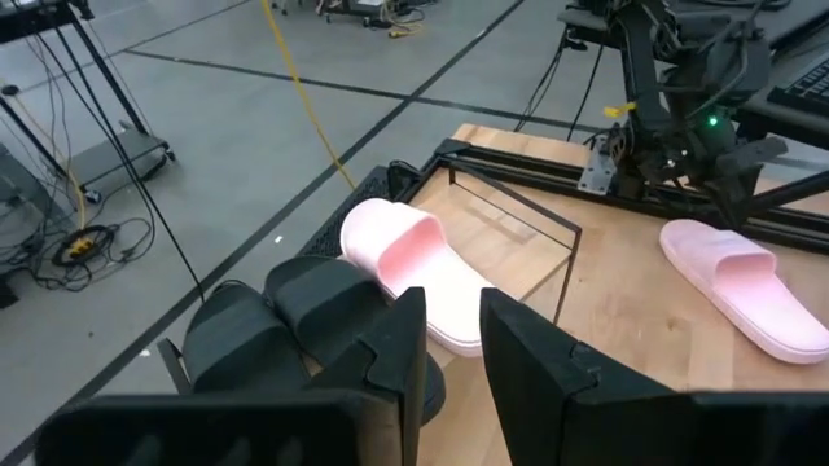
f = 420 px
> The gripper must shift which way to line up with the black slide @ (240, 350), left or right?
Left.
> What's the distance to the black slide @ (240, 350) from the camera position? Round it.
0.36 m.
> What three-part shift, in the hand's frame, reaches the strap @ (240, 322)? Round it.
Left by 0.17 m, then down by 0.15 m, then forward by 0.23 m.
